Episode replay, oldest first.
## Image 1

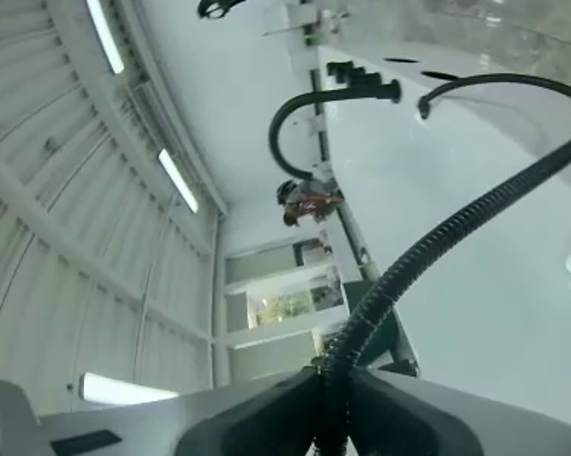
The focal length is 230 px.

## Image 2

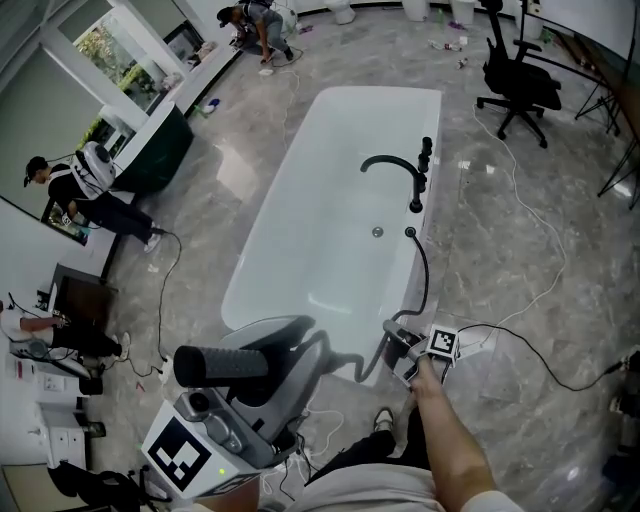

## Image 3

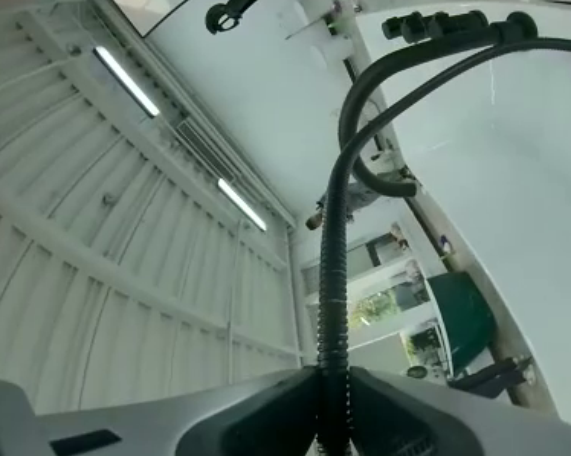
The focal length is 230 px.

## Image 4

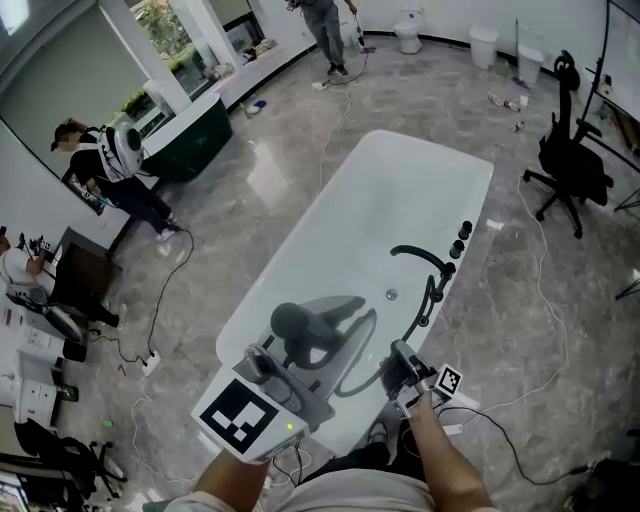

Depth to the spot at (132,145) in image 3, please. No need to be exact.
Around 2.6 meters.
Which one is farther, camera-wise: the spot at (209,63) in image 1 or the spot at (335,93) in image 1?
The spot at (209,63) in image 1.
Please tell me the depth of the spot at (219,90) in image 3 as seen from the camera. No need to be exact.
Around 3.6 meters.
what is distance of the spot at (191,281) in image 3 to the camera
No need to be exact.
Around 2.6 meters.
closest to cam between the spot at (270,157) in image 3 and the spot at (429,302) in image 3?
The spot at (429,302) in image 3.
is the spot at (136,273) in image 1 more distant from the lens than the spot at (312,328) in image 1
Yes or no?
No.
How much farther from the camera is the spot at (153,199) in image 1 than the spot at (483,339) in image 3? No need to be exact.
1.7 meters.
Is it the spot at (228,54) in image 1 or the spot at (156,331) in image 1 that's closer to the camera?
The spot at (156,331) in image 1.
